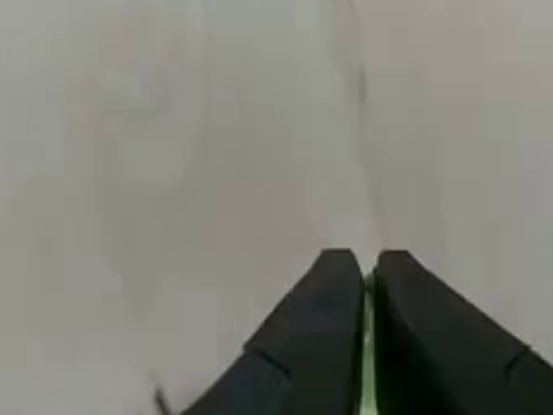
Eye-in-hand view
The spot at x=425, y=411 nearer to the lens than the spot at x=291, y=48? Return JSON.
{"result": true}
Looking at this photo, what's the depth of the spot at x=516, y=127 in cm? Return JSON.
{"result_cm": 15.5}
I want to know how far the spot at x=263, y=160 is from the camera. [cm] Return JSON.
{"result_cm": 14.5}
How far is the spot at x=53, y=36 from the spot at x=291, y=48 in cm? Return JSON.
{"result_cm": 4.3}
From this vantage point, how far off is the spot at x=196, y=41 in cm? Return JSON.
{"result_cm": 13.9}
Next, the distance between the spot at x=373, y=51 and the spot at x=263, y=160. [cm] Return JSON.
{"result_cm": 3.0}
